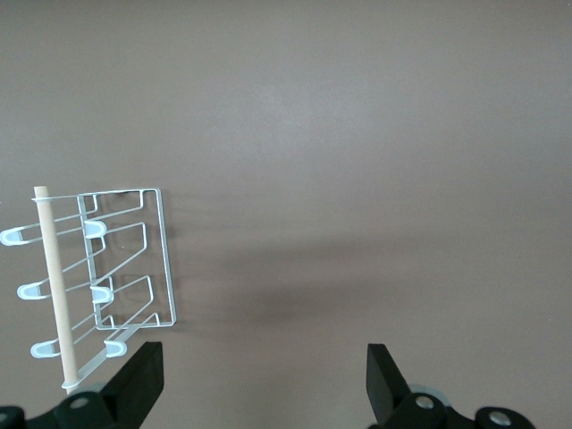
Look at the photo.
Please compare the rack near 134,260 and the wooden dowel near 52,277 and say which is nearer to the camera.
The wooden dowel.
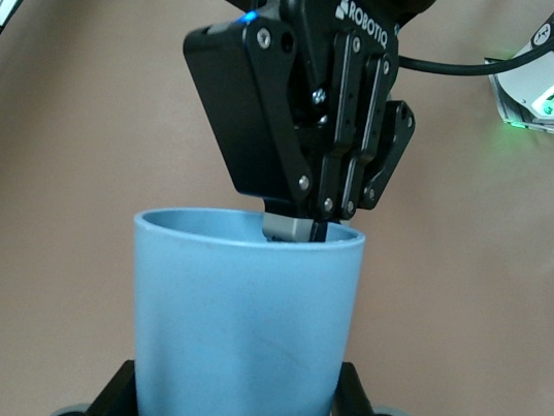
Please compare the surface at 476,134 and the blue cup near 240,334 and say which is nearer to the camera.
The blue cup near 240,334.
